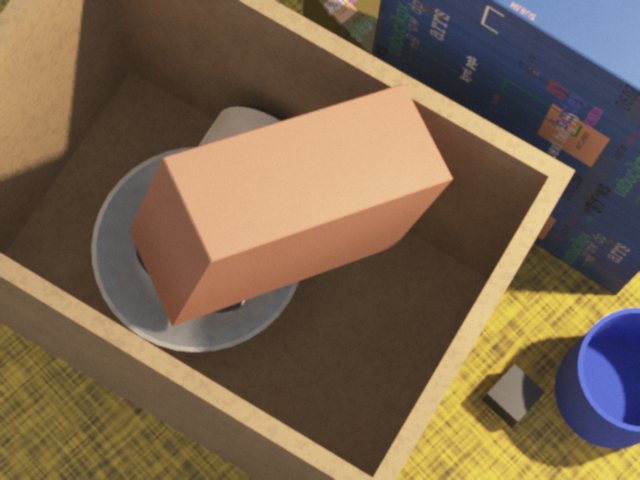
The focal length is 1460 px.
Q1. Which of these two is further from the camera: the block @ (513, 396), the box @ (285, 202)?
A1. The block.

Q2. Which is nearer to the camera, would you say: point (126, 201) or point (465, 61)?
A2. Point (465, 61).

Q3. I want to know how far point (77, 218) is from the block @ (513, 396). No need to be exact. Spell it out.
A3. Twelve inches.

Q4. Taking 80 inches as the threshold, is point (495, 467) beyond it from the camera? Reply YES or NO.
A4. NO.

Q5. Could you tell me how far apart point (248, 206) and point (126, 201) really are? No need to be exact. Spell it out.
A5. Ten inches.

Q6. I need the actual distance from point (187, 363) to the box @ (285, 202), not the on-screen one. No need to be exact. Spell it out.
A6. Ten inches.

